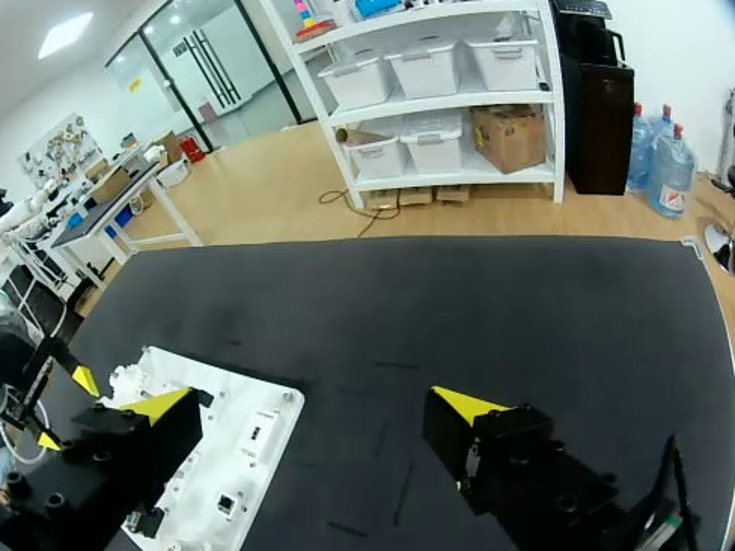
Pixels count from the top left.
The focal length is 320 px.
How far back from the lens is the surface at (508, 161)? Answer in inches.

Its depth is about 51.4 in.

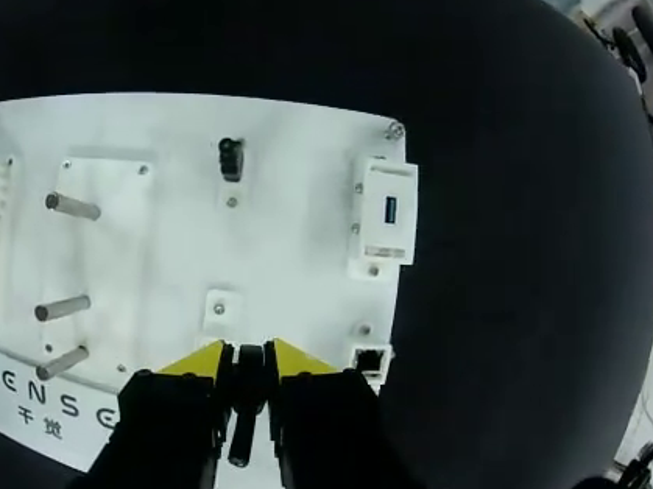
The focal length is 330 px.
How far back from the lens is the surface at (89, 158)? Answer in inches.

Its depth is about 5.7 in.

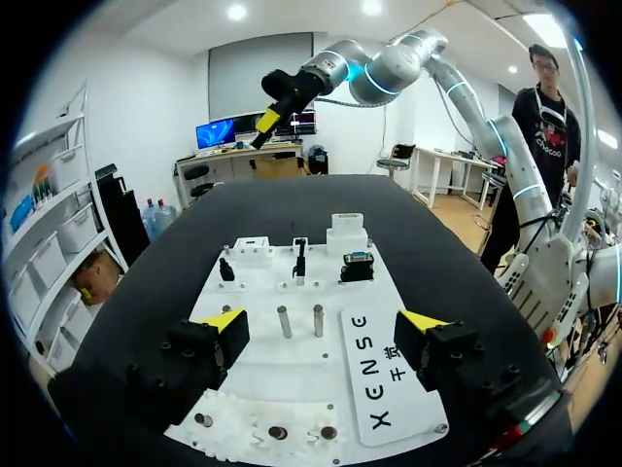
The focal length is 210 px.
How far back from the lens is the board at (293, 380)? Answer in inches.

Its depth is about 5.6 in.

